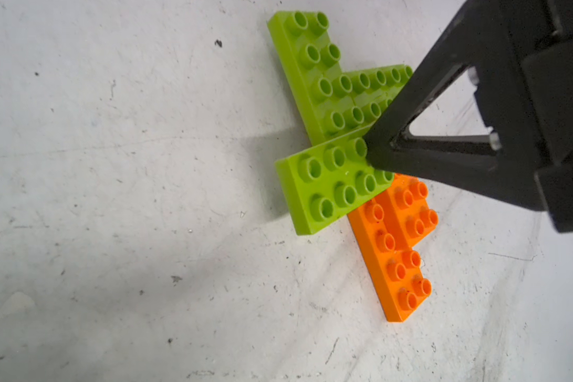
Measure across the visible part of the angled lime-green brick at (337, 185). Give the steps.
Physical span ≈ 3.0 cm
Edges: (320, 144), (348, 212)
Apparent span = √((348 − 320)² + (212 − 144)²) = 74 px
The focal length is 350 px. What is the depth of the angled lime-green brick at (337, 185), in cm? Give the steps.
Distance = focal length × physical span ÷ apparent span = 350 × 3.0 ÷ 74 = 14.2 cm
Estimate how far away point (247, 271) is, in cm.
14.9
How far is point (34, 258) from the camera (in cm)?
10.6
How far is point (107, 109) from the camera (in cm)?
12.7
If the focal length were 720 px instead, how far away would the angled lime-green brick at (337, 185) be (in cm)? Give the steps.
Distance = focal length × physical span ÷ apparent span = 720 × 3.0 ÷ 74 = 29.2 cm
